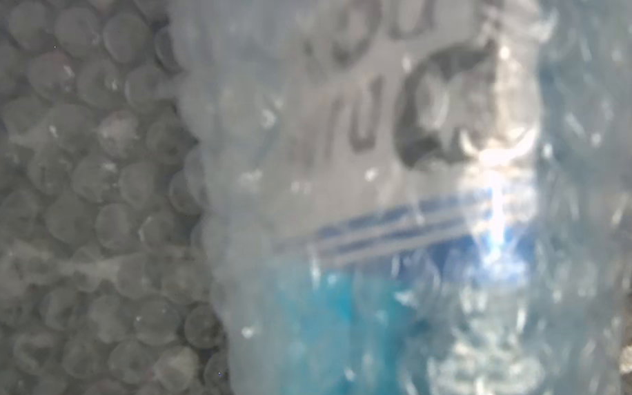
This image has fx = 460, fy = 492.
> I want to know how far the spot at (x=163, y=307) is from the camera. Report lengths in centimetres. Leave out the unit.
11.7
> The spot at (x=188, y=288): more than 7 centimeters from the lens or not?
yes
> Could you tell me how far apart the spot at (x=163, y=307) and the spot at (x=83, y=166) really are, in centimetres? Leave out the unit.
3.4
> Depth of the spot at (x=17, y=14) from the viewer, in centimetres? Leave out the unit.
12.1
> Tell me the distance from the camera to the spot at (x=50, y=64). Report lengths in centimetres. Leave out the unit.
12.0
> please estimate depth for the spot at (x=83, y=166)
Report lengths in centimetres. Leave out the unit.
12.0
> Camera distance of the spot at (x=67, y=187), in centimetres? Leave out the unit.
12.0
